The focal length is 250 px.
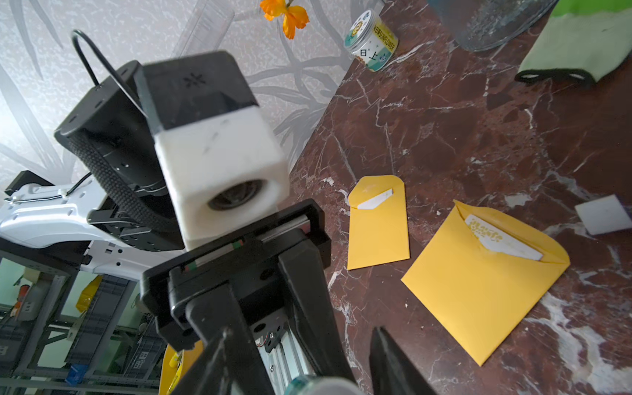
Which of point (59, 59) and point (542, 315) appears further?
point (59, 59)

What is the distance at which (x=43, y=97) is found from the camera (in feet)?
1.77

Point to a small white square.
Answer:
[604, 214]

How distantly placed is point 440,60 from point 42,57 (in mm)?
837

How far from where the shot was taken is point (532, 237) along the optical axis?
0.772 ft

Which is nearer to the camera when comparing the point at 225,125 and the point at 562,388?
the point at 225,125

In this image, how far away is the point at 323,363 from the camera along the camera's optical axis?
102mm

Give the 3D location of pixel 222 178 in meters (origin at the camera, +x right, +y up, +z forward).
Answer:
(-0.024, 0.004, 0.061)

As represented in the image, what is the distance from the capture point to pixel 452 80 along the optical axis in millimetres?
394

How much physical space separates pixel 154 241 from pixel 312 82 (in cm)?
65.7

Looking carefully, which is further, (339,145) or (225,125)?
(339,145)

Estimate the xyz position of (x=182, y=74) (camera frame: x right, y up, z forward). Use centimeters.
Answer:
(-3.8, 3.3, 6.8)

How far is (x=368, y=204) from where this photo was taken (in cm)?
42.5

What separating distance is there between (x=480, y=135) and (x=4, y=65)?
93.7 cm

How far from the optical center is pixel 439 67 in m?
0.43

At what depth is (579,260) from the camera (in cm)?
21.7

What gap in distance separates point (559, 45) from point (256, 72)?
61.1 cm

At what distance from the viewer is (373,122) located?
514 mm
